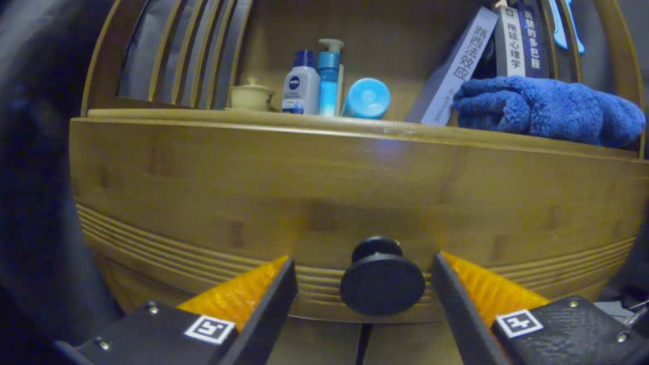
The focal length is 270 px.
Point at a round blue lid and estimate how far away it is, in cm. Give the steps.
Pixel: (367, 99)
Edges: (346, 96), (389, 100)
Span in the image = √((389 - 346)² + (100 - 96)²) = 43 px
Real span ≈ 3.0 cm
Distance from the camera = focal length · real span / span in the image = 270 · 3.0 / 43 = 18.8 cm
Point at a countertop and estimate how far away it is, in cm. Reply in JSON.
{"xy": [177, 115], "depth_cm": 13.4}
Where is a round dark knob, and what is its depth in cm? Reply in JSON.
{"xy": [381, 276], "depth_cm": 10.4}
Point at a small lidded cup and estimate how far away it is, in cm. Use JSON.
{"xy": [252, 94], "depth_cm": 38.5}
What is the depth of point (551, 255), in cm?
14.1
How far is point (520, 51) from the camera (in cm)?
32.2
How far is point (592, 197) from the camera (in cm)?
13.8
